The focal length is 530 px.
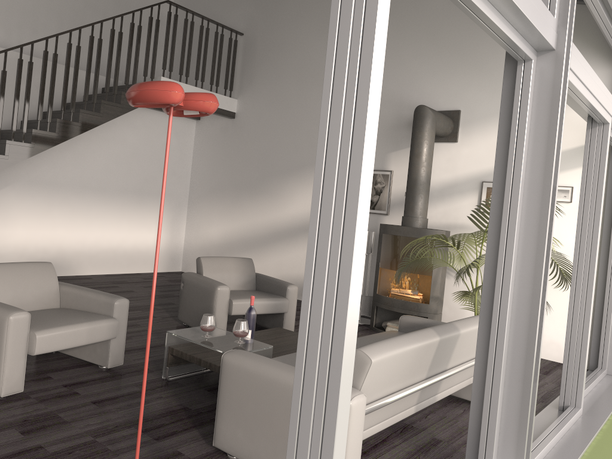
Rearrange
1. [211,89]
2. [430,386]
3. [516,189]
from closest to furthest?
[516,189]
[430,386]
[211,89]

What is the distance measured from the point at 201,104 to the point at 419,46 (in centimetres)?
509

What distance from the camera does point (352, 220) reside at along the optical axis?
135 centimetres

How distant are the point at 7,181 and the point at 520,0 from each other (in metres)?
6.87

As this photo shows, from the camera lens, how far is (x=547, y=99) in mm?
2596

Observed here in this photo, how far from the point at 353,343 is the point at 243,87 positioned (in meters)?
7.74

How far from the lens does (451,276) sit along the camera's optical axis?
20.5ft

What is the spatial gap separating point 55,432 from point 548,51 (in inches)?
127

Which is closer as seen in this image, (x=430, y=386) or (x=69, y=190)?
(x=430, y=386)

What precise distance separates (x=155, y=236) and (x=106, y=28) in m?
3.62

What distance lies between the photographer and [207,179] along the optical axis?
9073 mm

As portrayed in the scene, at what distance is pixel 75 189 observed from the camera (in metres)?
7.74

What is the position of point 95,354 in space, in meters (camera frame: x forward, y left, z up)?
(3.91, 1.56, -1.07)

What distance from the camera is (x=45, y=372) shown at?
3.72 m

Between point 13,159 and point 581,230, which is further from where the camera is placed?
point 13,159

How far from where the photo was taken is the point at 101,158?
802 cm

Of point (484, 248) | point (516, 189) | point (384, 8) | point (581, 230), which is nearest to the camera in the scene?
point (384, 8)

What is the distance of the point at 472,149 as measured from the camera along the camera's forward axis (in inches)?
244

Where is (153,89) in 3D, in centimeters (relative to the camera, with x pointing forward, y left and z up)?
(213, 61, 48)

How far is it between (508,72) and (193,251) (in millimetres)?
7272

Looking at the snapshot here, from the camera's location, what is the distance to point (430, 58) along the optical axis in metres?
6.61

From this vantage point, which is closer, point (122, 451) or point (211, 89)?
point (122, 451)

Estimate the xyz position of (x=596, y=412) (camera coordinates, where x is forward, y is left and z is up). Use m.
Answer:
(3.97, -2.18, -1.53)
